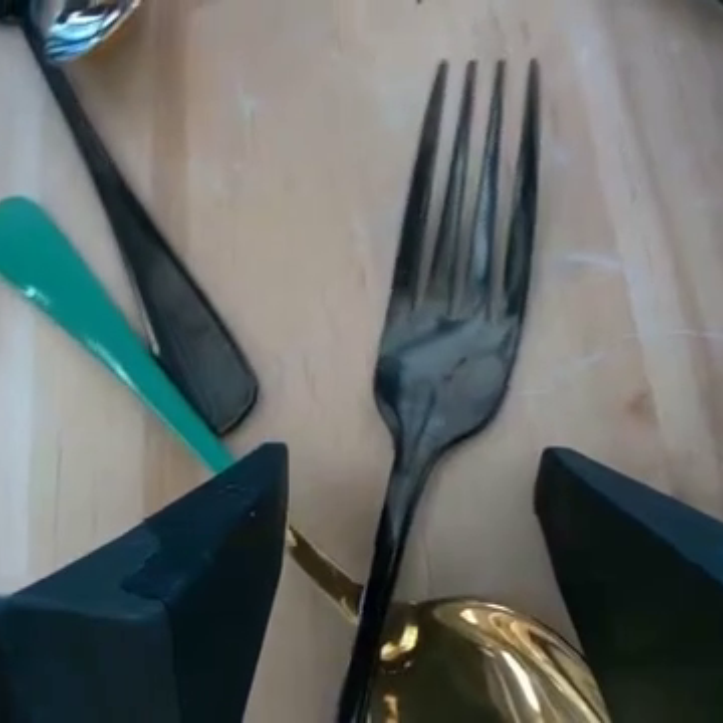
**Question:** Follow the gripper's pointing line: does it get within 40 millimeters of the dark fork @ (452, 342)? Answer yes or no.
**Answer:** Yes

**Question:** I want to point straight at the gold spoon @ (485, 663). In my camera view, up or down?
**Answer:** down

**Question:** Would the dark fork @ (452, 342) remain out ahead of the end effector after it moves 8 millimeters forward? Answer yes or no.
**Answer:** Yes

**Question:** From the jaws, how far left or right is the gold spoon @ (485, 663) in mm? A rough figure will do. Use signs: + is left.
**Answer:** -10

